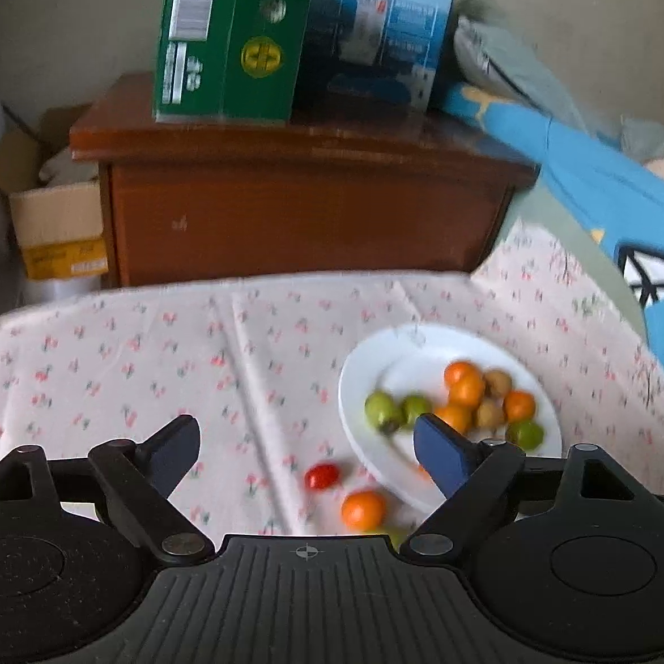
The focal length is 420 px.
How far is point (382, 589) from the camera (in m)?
0.051
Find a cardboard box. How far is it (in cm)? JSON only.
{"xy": [237, 3], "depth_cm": 25.1}
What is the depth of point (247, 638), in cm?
4.1
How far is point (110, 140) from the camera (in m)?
0.289
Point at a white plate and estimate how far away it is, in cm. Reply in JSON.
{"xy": [400, 361], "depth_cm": 37.3}
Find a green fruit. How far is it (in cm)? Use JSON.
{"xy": [381, 412], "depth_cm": 29.3}
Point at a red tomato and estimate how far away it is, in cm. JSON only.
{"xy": [322, 476], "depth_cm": 26.6}
